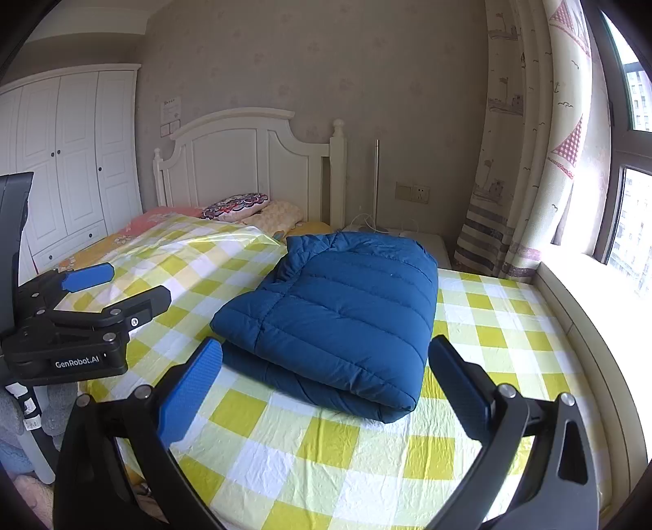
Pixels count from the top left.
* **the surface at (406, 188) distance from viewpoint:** 121cm
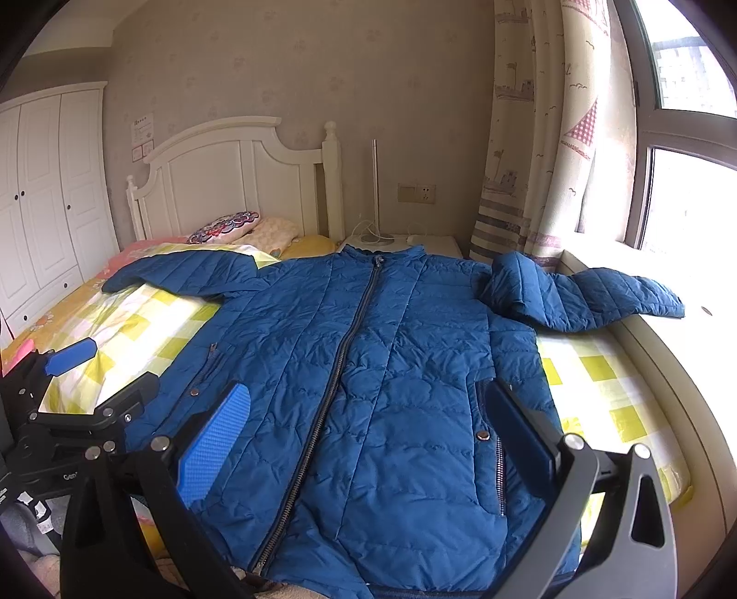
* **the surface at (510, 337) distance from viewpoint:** 36cm
